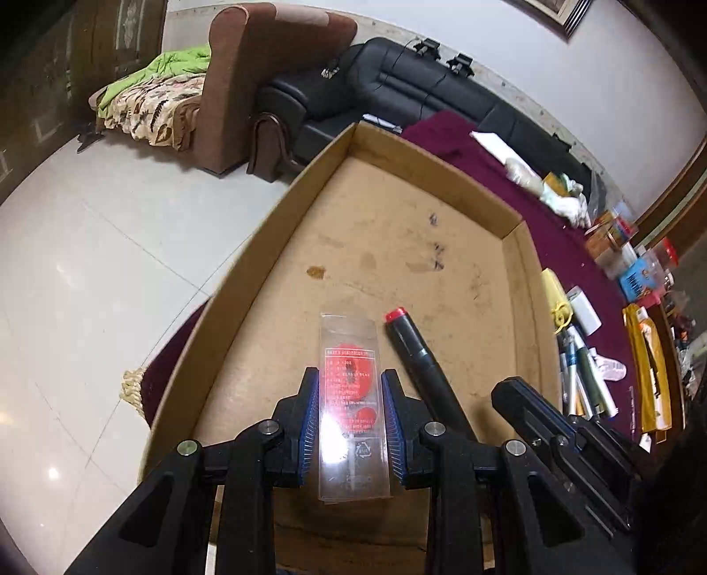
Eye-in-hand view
From the camera, how far is point (290, 302) in inches? Tell me briefly.
Roughly 5.8 inches.

For point (551, 134) and point (444, 440), which is farther from the camera? Answer in a sentence.
Point (551, 134) is further.

What's the distance from my viewpoint to point (299, 270) in inches? Tell me briefly.
Approximately 6.3 inches.

I want to know how far point (373, 202) is from the camera. Measure in inches. Tell me briefly.
Depth: 8.5 inches.

Is point (220, 245) further away from the camera than point (171, 398)? Answer yes or no.
Yes.

Point (290, 302) and point (551, 134): distance in inches? Tell me briefly.
Roughly 76.1 inches in a straight line.

